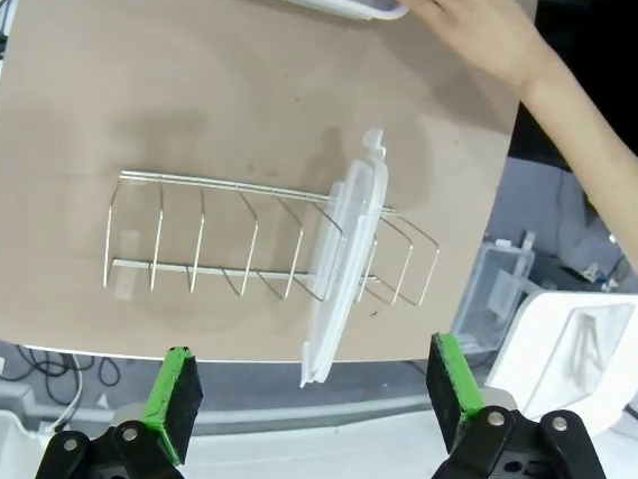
- Could you check which is nearer to the camera, pixel (310, 103) or pixel (555, 182)?
= pixel (310, 103)
- Which one's nearer, pixel (211, 251) or pixel (486, 288)?
= pixel (211, 251)
- How distant is pixel (3, 186) from pixel (211, 251)? I need it in mm. Number only.
= 225
- depth check: pixel (395, 328) beyond pixel (396, 475)? Write 1 for yes and 0 for no.
= 0
- Camera distance of pixel (3, 186)? I need it in mm. Number only.
= 305
- Work out how far pixel (555, 182) is from pixel (310, 103). I need it in mm. Number only.
= 1952
